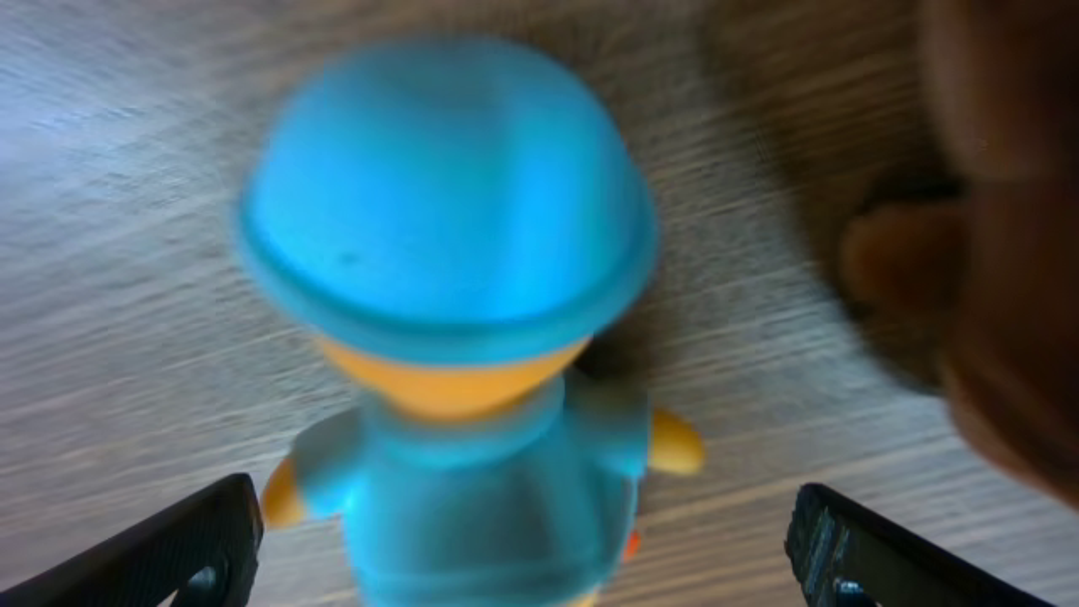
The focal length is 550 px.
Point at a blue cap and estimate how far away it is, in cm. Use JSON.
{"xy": [447, 221], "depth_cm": 5.5}
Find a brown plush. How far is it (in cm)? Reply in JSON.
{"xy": [965, 263], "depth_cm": 9.0}
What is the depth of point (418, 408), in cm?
8.2
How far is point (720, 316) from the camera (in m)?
0.11
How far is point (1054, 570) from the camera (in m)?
0.14
